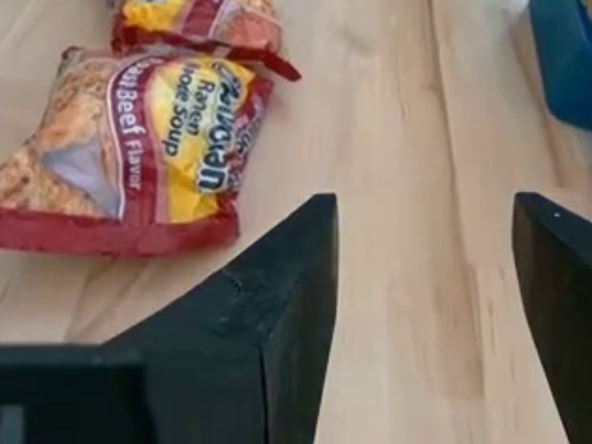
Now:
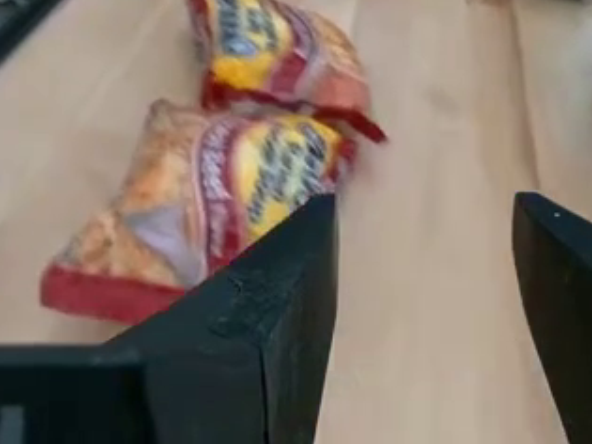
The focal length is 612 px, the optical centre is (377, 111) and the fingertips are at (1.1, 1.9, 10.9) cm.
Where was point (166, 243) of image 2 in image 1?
[84, 178]
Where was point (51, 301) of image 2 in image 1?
out of view
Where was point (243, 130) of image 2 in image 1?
[156, 70]
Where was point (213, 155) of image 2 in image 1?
[127, 94]
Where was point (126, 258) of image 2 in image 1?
[45, 193]
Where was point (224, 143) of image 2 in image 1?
[138, 83]
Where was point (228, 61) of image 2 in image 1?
[138, 4]
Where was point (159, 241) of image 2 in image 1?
[77, 176]
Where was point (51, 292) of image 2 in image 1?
out of view
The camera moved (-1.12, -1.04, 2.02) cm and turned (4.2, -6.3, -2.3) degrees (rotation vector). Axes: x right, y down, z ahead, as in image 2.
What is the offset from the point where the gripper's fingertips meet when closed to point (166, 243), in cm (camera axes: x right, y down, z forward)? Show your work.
Match in image 1: (84, 178)
Lens distortion: small
Without the rotation = (84, 178) rotated by (-4.2, 6.3, 2.3) degrees = (157, 210)
Shift in y = 210 - 243 = -33 px
Pixels from centre = 210 - 111 = 99 px
Depth = (focal length × move down - pixels from centre × move ahead) / shift = (612 × (-1.04) - 99 × 2.02) / (-33) = (-636.48 - 199.98) / (-33) = -836.46 / (-33) = 25.3 cm
Right of the camera = (x - centre x) × depth / focal length = (166 - 377) × 25.3 / 612 = -8.7 cm
Down from the camera = (y - centre y) × depth / focal length = (243 - 111) × 25.3 / 612 = 5.5 cm
From the fingertips = (right, down, depth) - fingertips = (-8.7, 5.5, 25.3) - (1.1, 1.9, 10.9) = (-9.8, 3.6, 14.4) cm
Would closing now pinch that exact spot? no
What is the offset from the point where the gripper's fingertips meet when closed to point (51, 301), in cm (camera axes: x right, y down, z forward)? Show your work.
Match in image 1: out of view, so can't triangulate
Estimated depth ≈ 22.2 cm
Right of the camera = (x - centre x) × depth / focal length = (51 - 377) × 22.2 / 612 = -11.8 cm
Down from the camera = (y - centre y) × depth / focal length = (301 - 111) × 22.2 / 612 = 6.9 cm
From the fingertips = (right, down, depth) - fingertips = (-11.8, 6.9, 22.2) - (1.1, 1.9, 10.9) = (-12.9, 5.0, 11.3) cm
Would closing now pinch that exact spot? no
